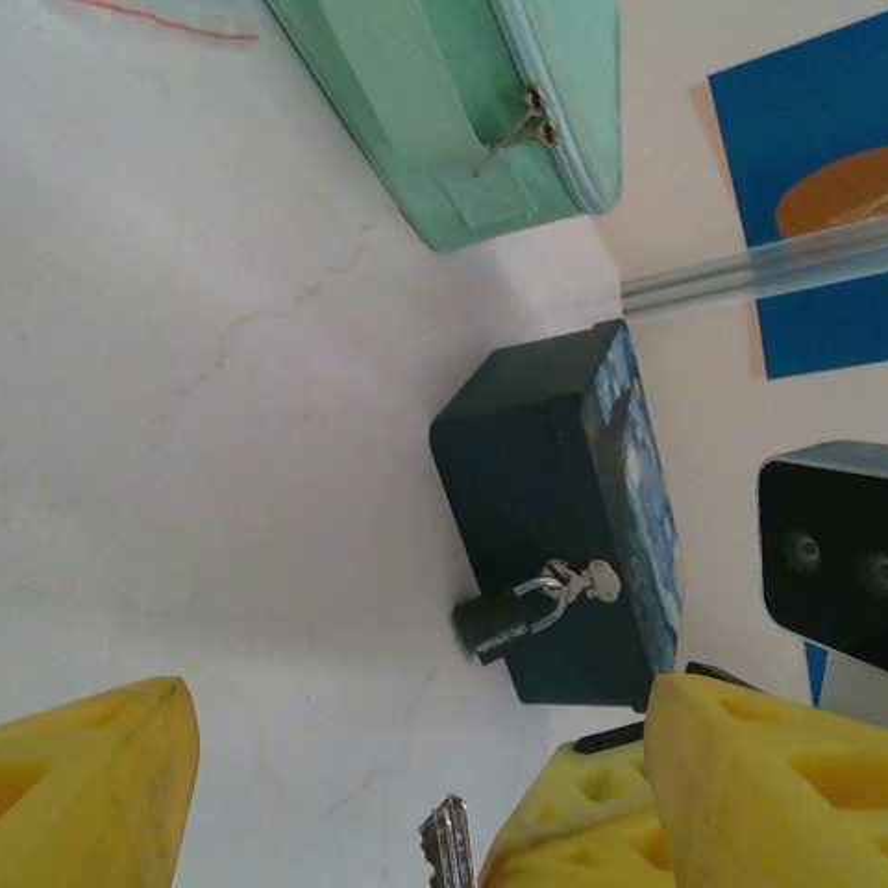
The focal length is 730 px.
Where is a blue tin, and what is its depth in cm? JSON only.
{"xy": [544, 463], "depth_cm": 31.5}
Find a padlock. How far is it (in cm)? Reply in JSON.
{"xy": [504, 615], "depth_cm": 32.9}
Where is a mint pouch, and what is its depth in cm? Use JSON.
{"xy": [446, 111], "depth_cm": 27.1}
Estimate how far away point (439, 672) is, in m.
0.314
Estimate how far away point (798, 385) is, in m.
0.740
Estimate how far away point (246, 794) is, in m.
0.206
